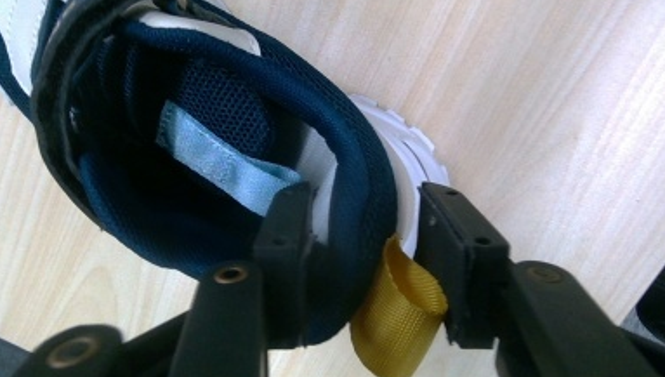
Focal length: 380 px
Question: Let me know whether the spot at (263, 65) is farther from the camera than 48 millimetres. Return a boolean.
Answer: true

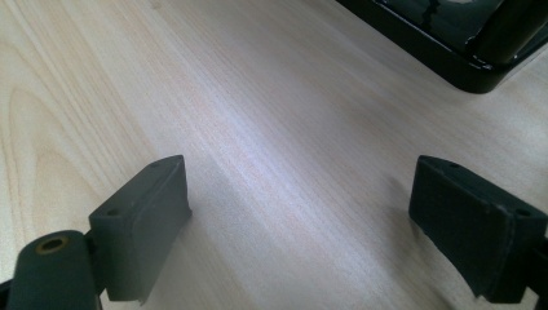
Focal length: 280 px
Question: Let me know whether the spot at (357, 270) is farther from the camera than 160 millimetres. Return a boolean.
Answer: false

